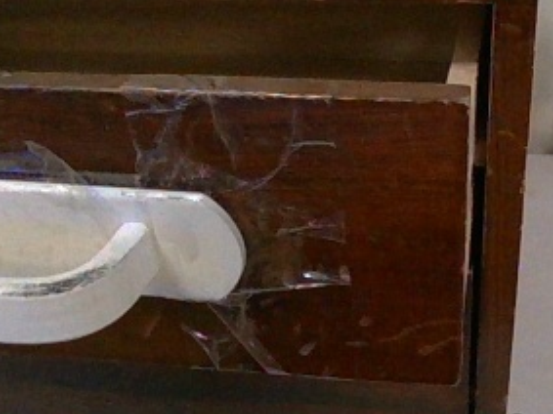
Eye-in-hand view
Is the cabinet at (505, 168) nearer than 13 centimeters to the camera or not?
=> no
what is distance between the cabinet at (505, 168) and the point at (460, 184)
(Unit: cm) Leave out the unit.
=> 6.8
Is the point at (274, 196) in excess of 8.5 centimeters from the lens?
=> yes
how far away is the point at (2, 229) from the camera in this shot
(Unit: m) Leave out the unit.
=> 0.200
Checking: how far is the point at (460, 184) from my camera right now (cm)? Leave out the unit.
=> 17.2
